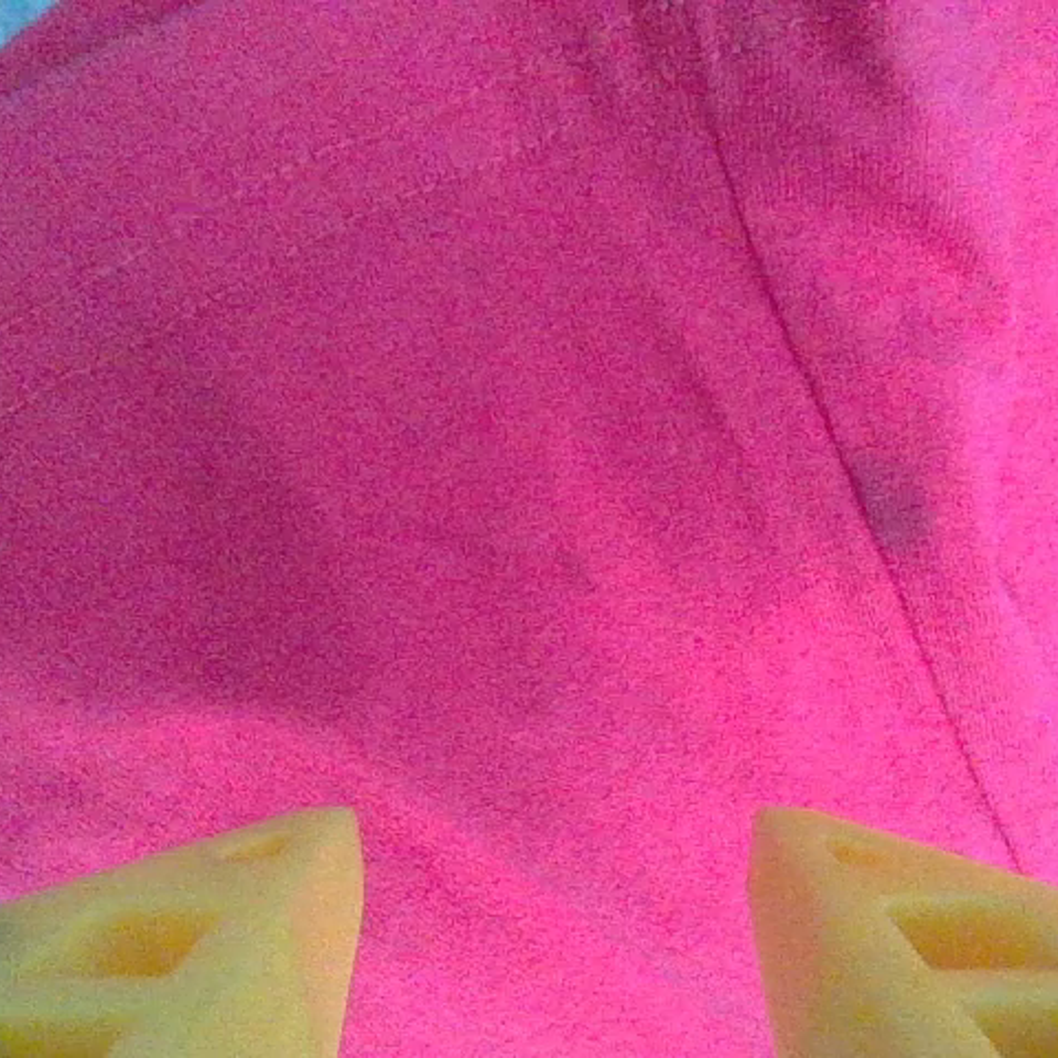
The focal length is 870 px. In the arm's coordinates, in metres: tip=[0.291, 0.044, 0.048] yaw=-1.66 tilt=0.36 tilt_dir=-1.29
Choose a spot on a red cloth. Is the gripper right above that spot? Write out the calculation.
Red cloth: pixel (578, 435)
Where the gripper would land: (476, 707)
Offset right in the image: about 0.015 m
Offset up in the image: about 0.038 m
Image right, in the arm's axes = (cos(yaw), sin(yaw)) = (cos(-1.66), sin(-1.66)) = (-0.089, -0.996)
Image up, in the arm's axes = (-sin(yaw), cos(yaw)) = (0.996, -0.089)
Move = offset right * image right + offset up * image up = 0.015 * (-0.089, -0.996) + 0.038 * (0.996, -0.089) = (0.037, -0.018) m
Target = tip + move = (0.291, 0.044) + (0.037, -0.018) = (0.328, 0.026) m
Length of the move = sqrt(0.037^2 + (-0.018)^2) = 0.041 m
Lined up (within 0.02 m)? 0.041 >= 0.02, so no
